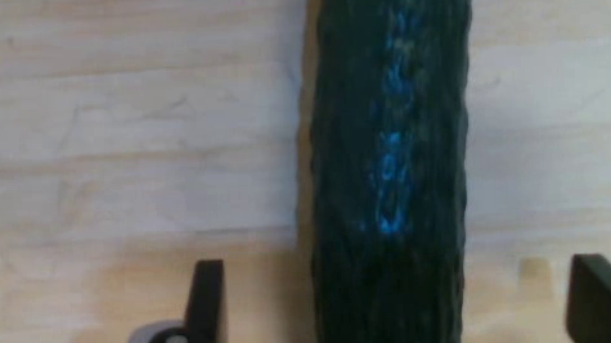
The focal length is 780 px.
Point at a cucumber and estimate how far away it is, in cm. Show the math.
Pixel: (390, 122)
Edge pixels: (313, 119), (466, 126)
Apparent size = √((466 − 313)² + (126 − 119)²) = 153 px
True size ≈ 3.9 cm
Depth = focal length × true size / apparent size = 780 × 3.9 / 153 = 19.9 cm
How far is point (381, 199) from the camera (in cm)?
18.7
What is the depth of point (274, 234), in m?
0.23
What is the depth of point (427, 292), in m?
0.19
